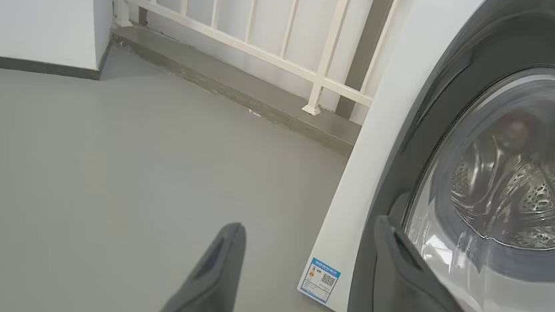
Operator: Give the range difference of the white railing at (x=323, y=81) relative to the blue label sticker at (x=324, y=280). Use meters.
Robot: about 0.617 m
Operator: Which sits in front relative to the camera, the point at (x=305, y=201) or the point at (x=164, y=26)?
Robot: the point at (x=305, y=201)
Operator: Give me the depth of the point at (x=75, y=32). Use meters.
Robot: about 1.179 m
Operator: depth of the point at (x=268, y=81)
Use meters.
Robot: about 1.439 m
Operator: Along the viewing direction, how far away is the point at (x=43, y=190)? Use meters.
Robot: about 0.760 m
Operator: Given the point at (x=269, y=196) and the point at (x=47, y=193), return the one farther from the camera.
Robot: the point at (x=269, y=196)
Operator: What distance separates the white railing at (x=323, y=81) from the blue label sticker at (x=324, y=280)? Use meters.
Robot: about 0.811 m
